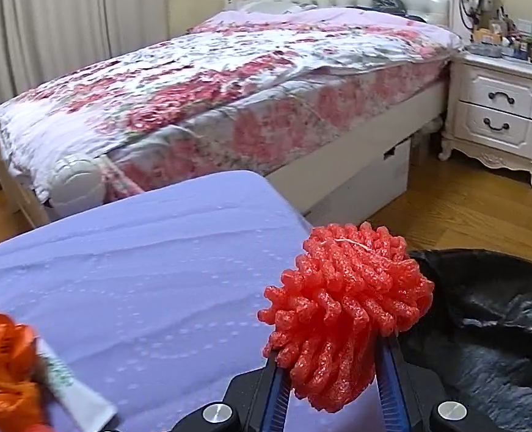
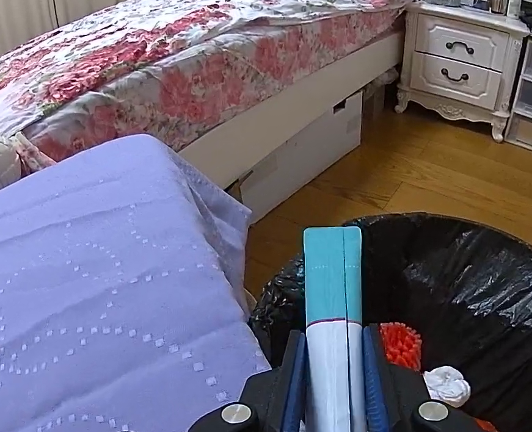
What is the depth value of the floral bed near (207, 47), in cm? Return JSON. {"result_cm": 71.8}
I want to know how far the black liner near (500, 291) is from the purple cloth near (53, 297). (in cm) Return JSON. {"result_cm": 32.8}
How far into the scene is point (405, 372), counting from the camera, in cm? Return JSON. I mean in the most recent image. {"result_cm": 8.9}
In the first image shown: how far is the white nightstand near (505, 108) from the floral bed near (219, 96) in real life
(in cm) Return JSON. {"result_cm": 133.2}
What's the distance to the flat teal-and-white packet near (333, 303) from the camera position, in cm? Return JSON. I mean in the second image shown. {"result_cm": 12.2}
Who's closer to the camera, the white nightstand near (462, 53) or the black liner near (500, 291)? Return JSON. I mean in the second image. {"result": "black liner"}
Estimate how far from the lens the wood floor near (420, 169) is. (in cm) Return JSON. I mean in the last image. {"result_cm": 132.4}
